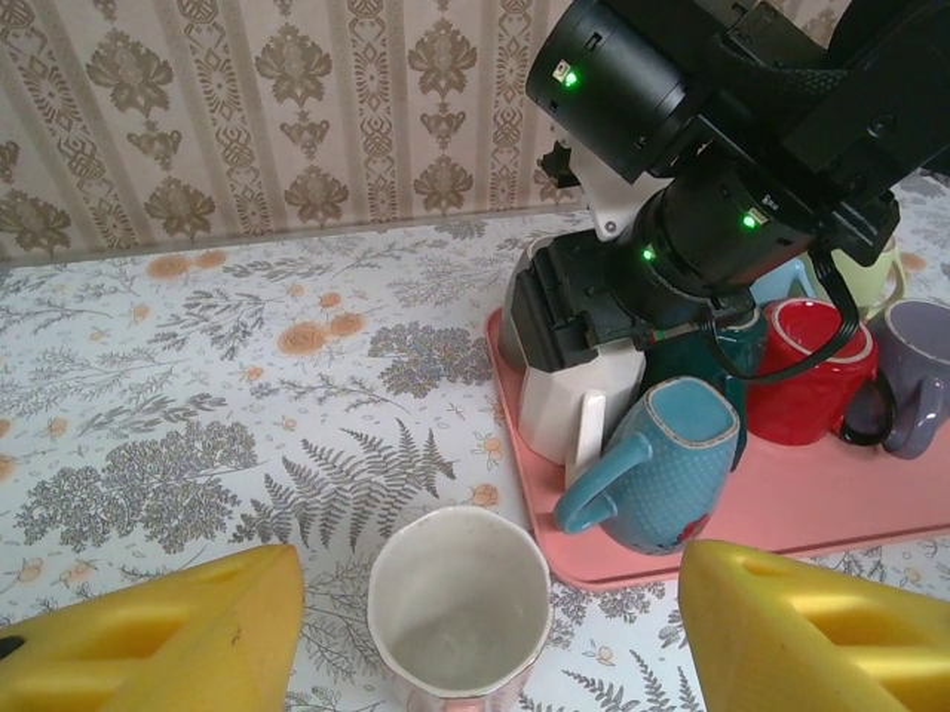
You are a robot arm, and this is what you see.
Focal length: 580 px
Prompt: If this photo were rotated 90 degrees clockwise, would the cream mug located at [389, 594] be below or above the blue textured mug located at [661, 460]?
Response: Above.

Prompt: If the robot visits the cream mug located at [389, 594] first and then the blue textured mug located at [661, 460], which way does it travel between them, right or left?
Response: Right.

